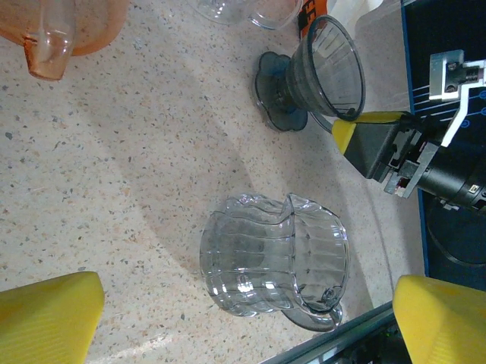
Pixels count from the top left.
If a detector's box slid from the pitcher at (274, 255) onto the orange carafe by mistake, did it slide left or right? Answer: Left
If something is placed just left of the pitcher in the picture, is it on the side of the pitcher that faces the orange carafe? Answer: Yes
Which of the pitcher or the orange carafe survives longer if the picture is cropped upward from its bottom? Answer: The orange carafe
A horizontal line sweeps up the photo from the bottom edge. Which of the orange carafe or the pitcher does it touch first? Answer: The pitcher
